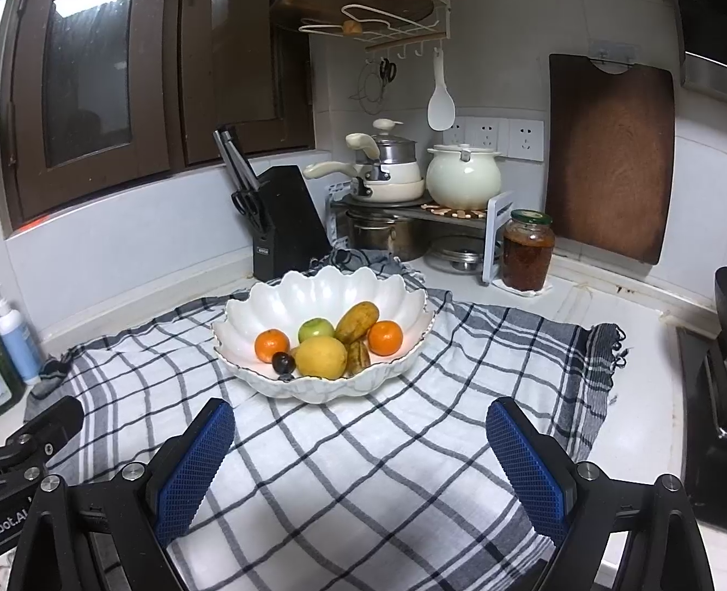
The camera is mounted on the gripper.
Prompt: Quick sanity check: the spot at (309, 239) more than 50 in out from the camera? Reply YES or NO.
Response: NO.

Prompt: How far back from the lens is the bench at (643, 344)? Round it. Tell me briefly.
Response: The scene depth at the bench at (643, 344) is 16 in.

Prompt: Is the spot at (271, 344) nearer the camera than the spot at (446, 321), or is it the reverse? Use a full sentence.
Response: Between the spot at (446, 321) and the spot at (271, 344), the nearer to the camera turns out to be the spot at (271, 344).

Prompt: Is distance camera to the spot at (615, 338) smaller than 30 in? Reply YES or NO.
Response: YES.

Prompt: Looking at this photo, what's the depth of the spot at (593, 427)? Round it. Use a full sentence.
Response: Looking through the camera, the spot at (593, 427) is about 11 in away.

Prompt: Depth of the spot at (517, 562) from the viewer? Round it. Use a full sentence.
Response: Looking through the camera, the spot at (517, 562) is about 7 in away.

